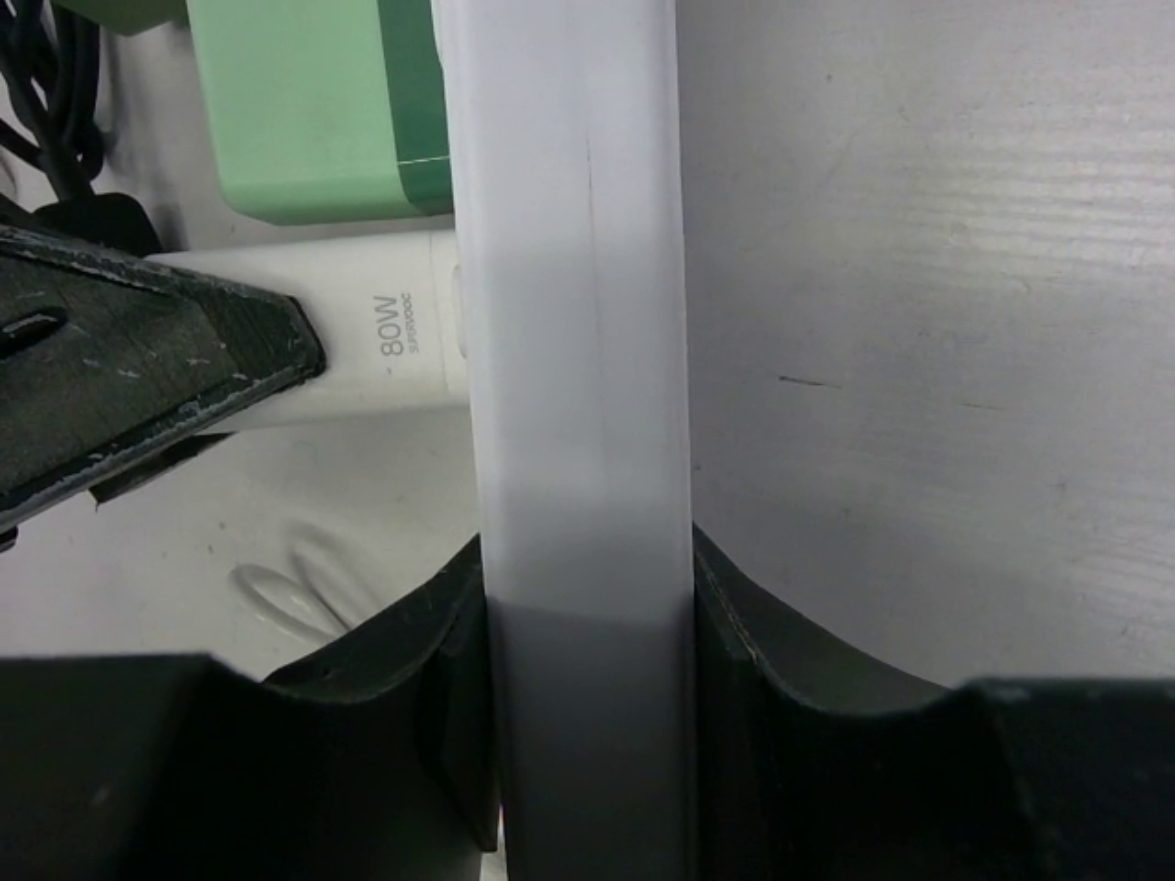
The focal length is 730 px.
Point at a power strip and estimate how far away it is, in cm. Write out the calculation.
Pixel: (579, 276)
Edge pixels: (474, 443), (688, 435)
Apparent size = √((688 - 474)² + (443 - 435)²) = 214 px
True size ≈ 2.9 cm
Distance from the camera = focal length · true size / apparent size = 730 · 2.9 / 214 = 9.9 cm
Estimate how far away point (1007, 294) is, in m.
0.13
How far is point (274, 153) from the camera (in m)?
0.12
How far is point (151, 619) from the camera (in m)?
0.32
